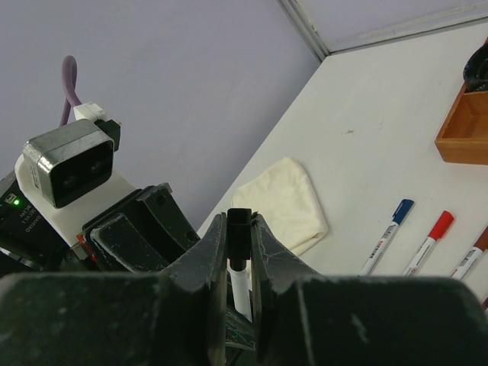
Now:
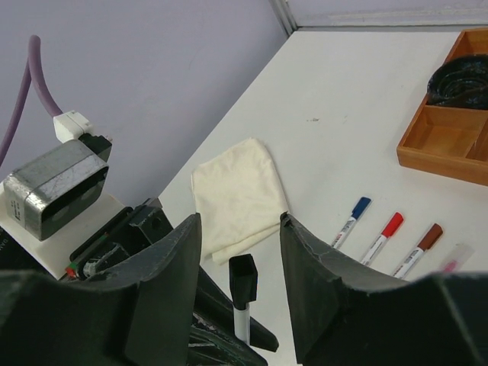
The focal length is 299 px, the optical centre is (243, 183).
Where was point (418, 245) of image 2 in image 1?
[474, 245]
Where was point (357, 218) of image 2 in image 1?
[399, 222]
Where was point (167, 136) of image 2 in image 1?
[209, 166]
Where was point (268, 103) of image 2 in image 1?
[303, 124]
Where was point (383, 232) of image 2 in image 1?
[430, 235]
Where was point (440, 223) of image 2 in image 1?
out of view
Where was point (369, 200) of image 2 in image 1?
[412, 202]
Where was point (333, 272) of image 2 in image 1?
on the gripper
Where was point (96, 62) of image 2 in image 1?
[143, 103]
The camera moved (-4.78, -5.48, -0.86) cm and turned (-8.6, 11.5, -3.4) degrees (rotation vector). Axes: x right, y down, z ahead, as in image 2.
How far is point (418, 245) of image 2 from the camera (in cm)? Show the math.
Match in image 1: (474, 245)
Lens distortion: small
With the camera's turn undone = (474, 245) rotated by (8.6, -11.5, 3.4) degrees = (384, 205)
Parallax in y = 205 - 245 = -40 px
Pixels from centre = 205 - 183 = 22 px
Depth = (focal length * move down - pixels from centre * move ahead) / parallax = (299 * (-5.48) - 22 * (-0.86)) / (-40) = (-1638.52 - (-18.92)) / (-40) = -1619.6 / (-40) = 40.5 cm
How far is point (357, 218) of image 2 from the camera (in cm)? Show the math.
Match in image 1: (399, 222)
Lens distortion: small
With the camera's turn undone = (399, 222) rotated by (8.6, -11.5, 3.4) degrees = (327, 182)
Parallax in y = 182 - 218 = -36 px
Pixels from centre = 182 - 183 = -1 px
Depth = (focal length * move down - pixels from centre * move ahead) / parallax = (299 * (-5.48) - (-1) * (-0.86)) / (-36) = (-1638.52 - 0.86) / (-36) = -1639.38 / (-36) = 45.5 cm
